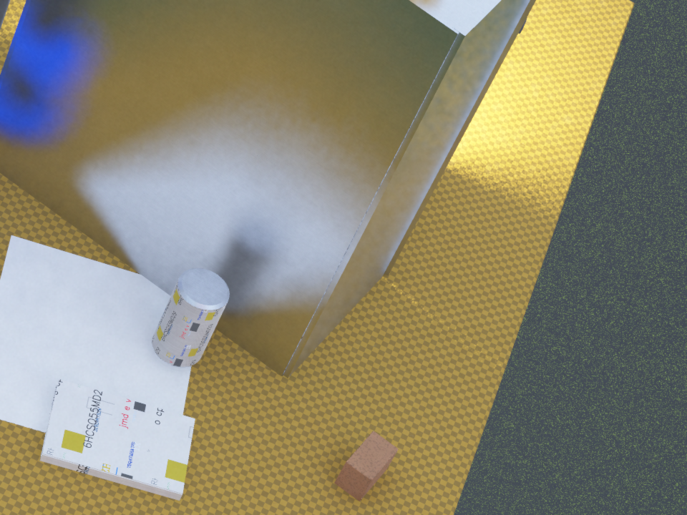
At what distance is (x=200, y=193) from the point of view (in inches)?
129.78

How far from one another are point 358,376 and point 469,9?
0.628 m

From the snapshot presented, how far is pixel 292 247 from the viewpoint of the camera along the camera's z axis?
3265 mm

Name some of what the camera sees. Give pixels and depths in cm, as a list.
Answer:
- can (190,317): 327.5 cm

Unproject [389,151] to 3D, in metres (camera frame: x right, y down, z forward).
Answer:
(0.053, -0.122, 3.103)

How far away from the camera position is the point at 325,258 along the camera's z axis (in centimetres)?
324.6

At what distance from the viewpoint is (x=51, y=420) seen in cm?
320.8

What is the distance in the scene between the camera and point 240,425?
3320mm

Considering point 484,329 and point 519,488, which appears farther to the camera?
point 519,488

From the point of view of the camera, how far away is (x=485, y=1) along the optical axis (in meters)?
3.013

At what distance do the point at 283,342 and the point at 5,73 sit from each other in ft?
1.589

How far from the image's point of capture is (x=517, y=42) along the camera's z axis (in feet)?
13.060

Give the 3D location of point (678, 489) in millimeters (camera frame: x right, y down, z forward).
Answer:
(567, 393, 4561)

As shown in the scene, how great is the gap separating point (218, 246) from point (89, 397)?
9.86 inches

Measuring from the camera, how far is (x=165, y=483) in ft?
10.514

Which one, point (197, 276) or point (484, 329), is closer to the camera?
point (197, 276)

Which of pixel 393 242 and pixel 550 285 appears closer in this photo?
pixel 393 242

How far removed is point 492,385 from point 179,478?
496 millimetres
